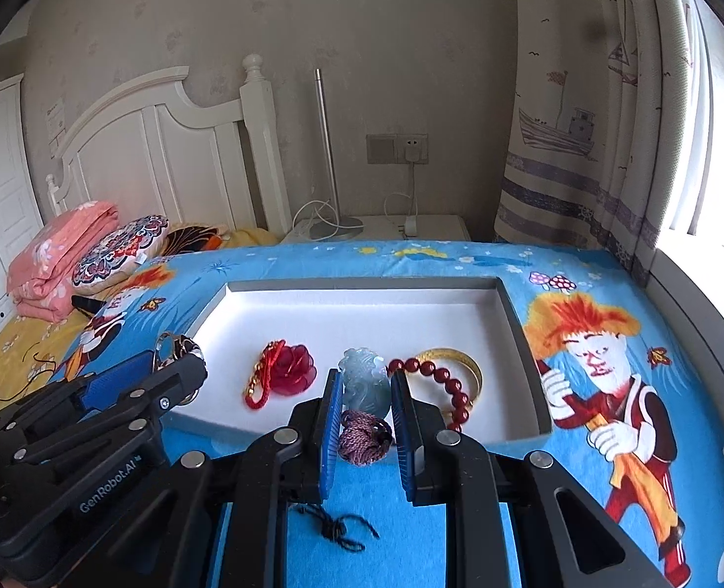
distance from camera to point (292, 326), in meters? 0.293 m.
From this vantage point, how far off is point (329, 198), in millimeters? 910 mm.
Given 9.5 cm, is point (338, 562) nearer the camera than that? No.
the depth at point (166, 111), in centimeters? 74.2 cm.
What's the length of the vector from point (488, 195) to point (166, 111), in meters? 1.109 m.
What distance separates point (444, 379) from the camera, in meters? 0.204 m.
